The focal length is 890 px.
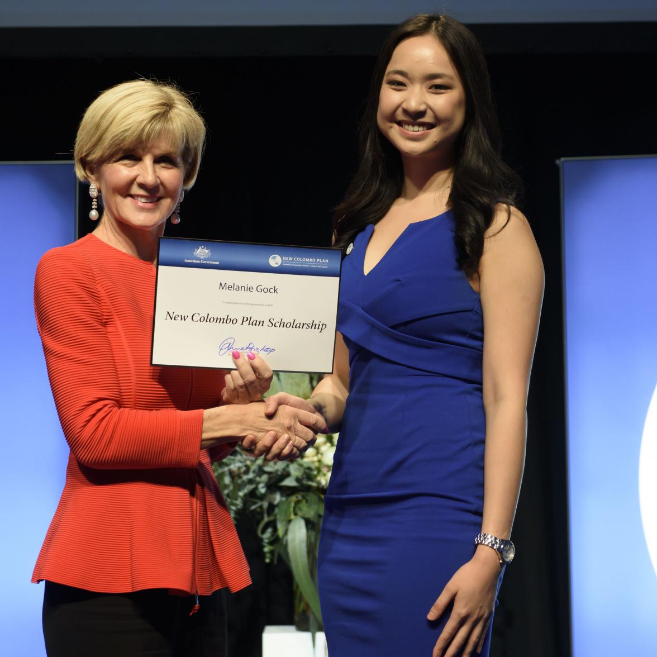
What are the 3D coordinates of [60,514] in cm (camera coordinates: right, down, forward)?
(-46, 32, 154)

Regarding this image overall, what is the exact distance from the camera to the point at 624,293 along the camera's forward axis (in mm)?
3324

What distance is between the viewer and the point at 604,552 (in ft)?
10.7

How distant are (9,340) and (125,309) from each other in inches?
70.9

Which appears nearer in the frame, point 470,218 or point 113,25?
point 470,218

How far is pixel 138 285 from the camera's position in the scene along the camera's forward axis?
163 cm

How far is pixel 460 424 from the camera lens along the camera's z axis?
1512 mm

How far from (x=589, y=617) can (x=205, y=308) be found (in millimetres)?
2343

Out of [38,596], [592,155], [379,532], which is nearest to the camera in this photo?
[379,532]

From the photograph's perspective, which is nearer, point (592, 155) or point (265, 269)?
point (265, 269)

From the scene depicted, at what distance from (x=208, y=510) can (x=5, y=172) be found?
2.15 metres

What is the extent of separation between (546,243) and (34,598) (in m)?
2.52

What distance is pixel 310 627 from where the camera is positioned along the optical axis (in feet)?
11.0

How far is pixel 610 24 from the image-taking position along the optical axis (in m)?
3.57

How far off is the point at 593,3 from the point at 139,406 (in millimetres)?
2795

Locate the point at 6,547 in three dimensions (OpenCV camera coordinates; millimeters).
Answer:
(-1137, 774, 3154)

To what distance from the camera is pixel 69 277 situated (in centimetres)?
156

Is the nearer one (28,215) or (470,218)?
(470,218)

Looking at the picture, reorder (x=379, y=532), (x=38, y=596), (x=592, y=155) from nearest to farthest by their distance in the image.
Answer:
(x=379, y=532) → (x=38, y=596) → (x=592, y=155)

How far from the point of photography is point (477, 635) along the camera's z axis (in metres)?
1.45

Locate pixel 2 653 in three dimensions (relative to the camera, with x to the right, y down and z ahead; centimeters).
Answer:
(-113, 113, 310)

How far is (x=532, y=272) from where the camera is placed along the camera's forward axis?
152cm

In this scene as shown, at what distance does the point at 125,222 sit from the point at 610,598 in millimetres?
2423
